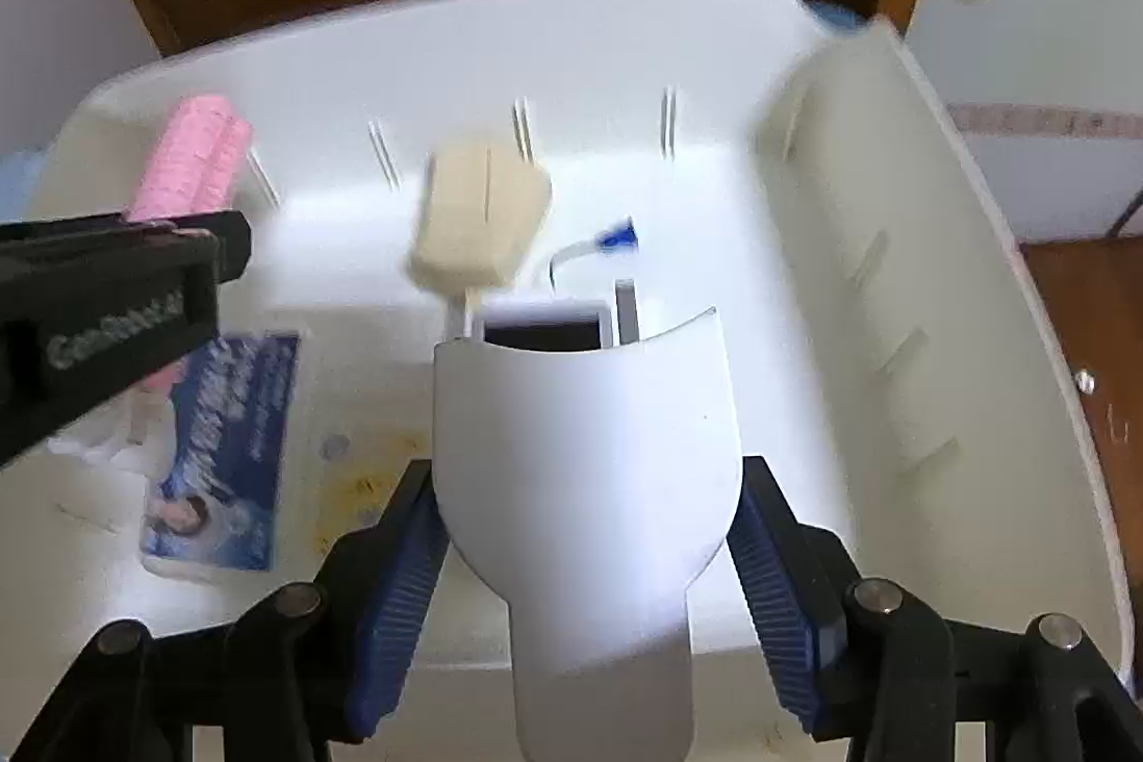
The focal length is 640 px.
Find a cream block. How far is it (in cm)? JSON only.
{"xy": [481, 221], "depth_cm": 21.8}
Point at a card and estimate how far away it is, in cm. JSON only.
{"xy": [222, 457], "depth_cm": 16.7}
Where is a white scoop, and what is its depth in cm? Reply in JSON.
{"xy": [585, 457], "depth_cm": 9.4}
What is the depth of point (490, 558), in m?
0.088
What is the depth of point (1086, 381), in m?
0.862
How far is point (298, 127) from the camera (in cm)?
22.7
